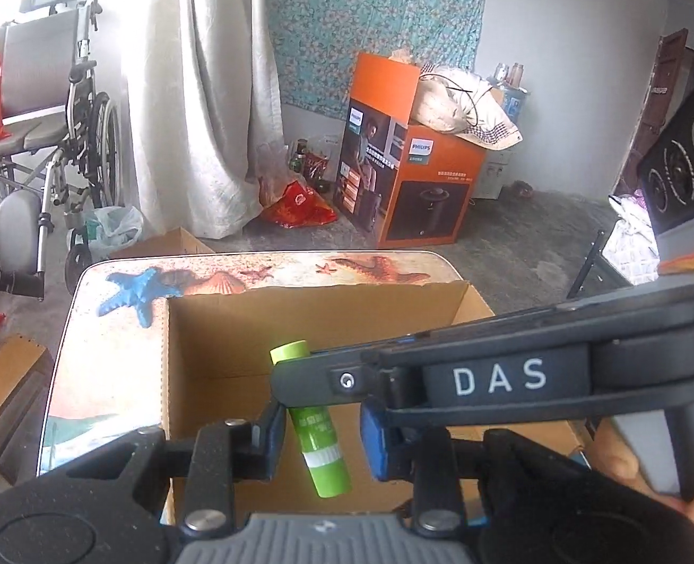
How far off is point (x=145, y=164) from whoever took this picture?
It's 1119 mm away.

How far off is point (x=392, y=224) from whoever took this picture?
It's 1576 mm away.

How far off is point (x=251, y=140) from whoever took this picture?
It's 1403 mm away.

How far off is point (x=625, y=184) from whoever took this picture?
It's 3062 mm away.

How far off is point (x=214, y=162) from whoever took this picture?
It's 1180 mm away.

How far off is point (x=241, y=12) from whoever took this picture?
It's 972 mm away.

